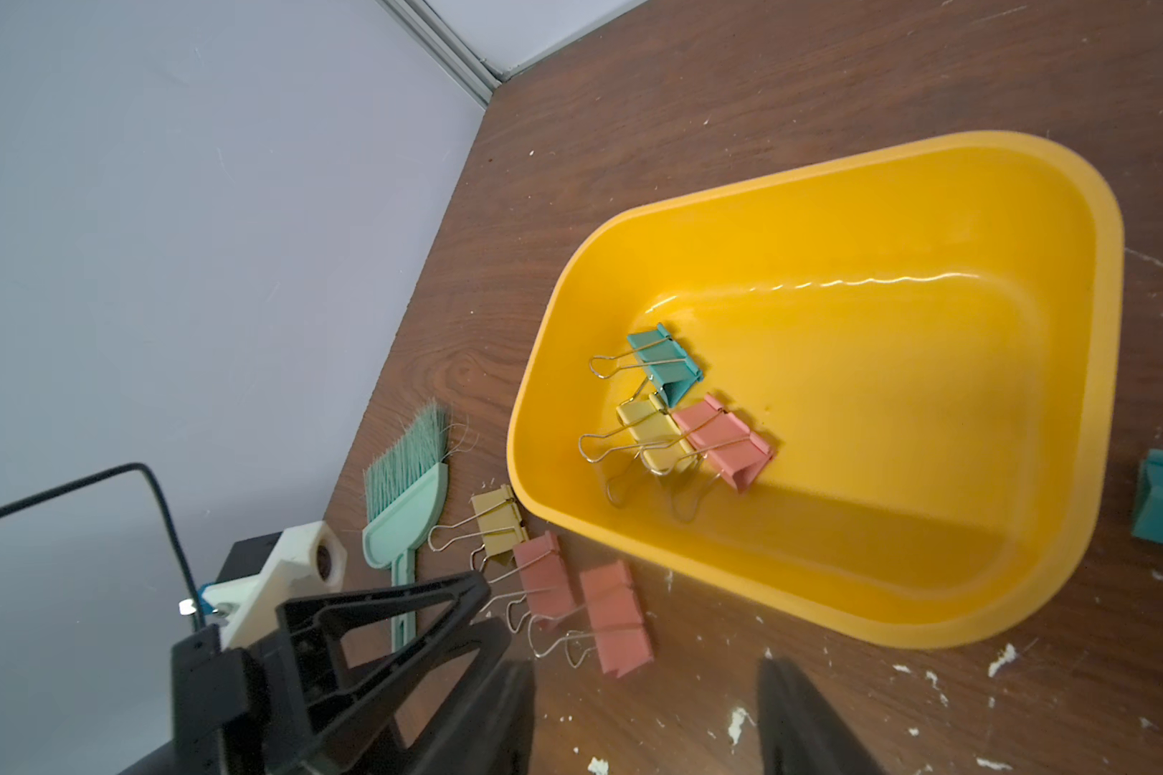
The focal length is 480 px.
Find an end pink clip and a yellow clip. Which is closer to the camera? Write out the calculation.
End pink clip: at (615, 616), depth ≈ 26.3 cm
Yellow clip: at (499, 522), depth ≈ 34.4 cm
Depths: 26.3 < 34.4
Closer to the camera: end pink clip
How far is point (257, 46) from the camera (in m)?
0.510
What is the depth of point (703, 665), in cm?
23.4
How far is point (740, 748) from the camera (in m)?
0.212
